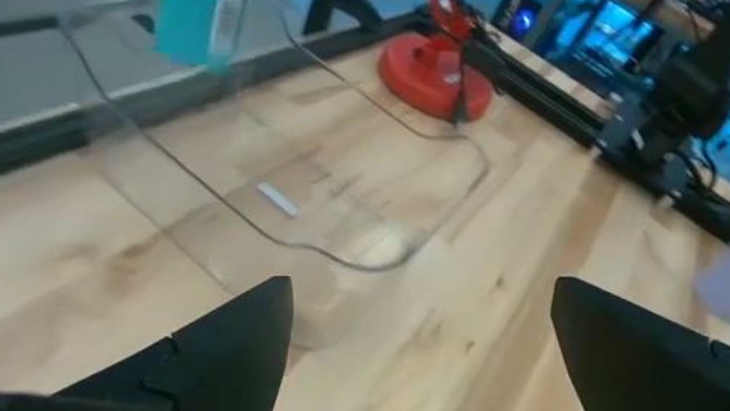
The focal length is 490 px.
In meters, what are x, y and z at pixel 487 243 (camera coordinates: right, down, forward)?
(0.114, 0.035, 0.445)

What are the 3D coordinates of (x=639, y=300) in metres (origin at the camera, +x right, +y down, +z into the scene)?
(0.268, 0.093, 0.458)

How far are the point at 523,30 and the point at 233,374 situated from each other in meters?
2.59

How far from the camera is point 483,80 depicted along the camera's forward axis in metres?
0.61

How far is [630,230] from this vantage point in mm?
537

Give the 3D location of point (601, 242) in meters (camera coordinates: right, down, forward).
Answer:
(0.252, 0.039, 0.502)

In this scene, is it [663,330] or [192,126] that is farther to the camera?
[192,126]

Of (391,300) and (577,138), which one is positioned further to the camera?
(577,138)

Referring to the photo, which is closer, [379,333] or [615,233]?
[379,333]

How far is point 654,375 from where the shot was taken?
0.07m

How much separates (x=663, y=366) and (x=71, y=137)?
39.9cm

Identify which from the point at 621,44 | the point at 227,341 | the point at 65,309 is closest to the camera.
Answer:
the point at 227,341

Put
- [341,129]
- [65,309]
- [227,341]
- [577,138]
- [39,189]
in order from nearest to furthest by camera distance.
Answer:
[227,341] < [65,309] < [39,189] < [341,129] < [577,138]

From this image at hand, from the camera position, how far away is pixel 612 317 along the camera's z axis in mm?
83

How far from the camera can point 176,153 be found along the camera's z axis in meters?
0.39

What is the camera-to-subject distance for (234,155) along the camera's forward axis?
41.6 centimetres

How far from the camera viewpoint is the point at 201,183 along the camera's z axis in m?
0.38

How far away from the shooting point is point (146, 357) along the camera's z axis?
6.8 cm

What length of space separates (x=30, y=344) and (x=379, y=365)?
201 millimetres

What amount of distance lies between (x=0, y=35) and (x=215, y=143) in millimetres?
1761

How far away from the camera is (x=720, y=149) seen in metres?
2.94

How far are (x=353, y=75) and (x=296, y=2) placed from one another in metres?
2.29

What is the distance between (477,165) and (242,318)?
18.56 inches
